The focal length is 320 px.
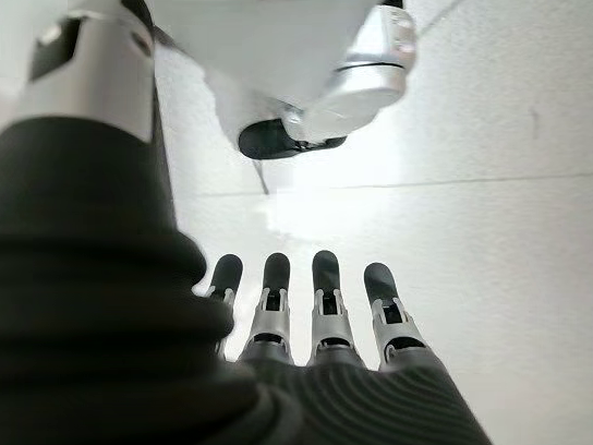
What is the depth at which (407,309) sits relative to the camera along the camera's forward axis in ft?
2.00

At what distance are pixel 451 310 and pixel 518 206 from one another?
214 mm

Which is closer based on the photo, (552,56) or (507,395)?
(552,56)

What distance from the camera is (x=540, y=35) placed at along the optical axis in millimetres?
507

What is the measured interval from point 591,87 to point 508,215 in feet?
0.76

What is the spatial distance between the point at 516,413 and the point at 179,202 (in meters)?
0.77

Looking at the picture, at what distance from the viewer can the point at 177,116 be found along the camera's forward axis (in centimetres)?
53.2

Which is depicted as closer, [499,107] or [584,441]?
[499,107]

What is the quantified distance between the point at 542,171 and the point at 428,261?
0.768 feet

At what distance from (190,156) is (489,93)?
0.50m

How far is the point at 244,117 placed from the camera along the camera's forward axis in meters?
0.54

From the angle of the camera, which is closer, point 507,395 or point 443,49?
point 443,49

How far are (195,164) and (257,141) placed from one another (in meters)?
0.12

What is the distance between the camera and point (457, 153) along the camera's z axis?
1.805 feet

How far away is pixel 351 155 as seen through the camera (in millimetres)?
551

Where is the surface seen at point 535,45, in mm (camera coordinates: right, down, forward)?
(371, -275, 511)

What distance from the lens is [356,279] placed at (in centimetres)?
60.0

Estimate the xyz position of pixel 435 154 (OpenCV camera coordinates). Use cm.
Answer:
(23.2, -11.4, 55.1)

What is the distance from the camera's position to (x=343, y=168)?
55.7 centimetres

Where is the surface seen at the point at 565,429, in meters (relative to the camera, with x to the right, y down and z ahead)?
(0.536, 0.413, 0.657)

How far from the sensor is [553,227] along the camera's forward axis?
1.881 feet
